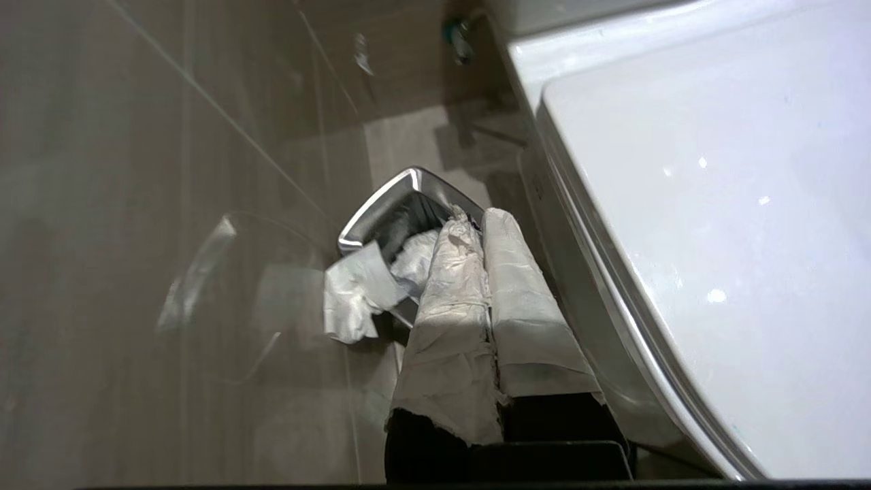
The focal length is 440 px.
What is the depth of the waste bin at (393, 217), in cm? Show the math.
Physical span: about 17.8 cm
Edges: (337, 242), (456, 190)
Span in the image = sqrt((456 - 337)^2 + (242 - 190)^2) = 130 px
Distance from the camera = focal length * physical span / span in the image = 440 * 17.8 / 130 = 60.2 cm
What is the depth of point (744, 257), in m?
0.363
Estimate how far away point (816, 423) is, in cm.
32.6
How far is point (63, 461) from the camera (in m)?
0.189
